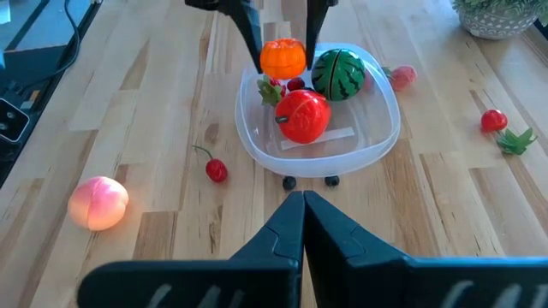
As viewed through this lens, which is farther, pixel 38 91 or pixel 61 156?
pixel 38 91

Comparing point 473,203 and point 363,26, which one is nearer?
point 473,203

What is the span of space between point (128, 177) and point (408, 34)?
449 mm

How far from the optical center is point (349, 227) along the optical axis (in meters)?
0.074

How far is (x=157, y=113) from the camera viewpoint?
377 mm

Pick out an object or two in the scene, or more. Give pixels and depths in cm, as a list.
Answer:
- red cherry [216,169]: 30.5 cm
- green striped melon [338,74]: 32.9 cm
- pink-orange peach [98,203]: 26.9 cm
- tupperware [377,141]: 32.9 cm

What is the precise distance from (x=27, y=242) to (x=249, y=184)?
0.785ft

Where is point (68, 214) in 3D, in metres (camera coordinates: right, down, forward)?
(-0.233, 0.065, 0.303)

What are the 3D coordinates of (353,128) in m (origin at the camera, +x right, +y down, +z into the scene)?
(0.090, -0.032, 0.340)

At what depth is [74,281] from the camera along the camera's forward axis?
264mm

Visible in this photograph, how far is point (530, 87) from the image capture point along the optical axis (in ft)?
1.178

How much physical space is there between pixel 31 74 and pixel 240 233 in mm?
438

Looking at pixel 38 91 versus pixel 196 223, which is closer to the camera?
pixel 196 223

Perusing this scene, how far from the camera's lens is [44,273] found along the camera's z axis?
27.0cm

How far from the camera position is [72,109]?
1.287ft

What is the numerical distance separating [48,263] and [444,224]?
0.396m

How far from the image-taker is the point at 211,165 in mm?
307

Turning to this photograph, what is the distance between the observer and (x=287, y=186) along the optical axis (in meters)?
0.301
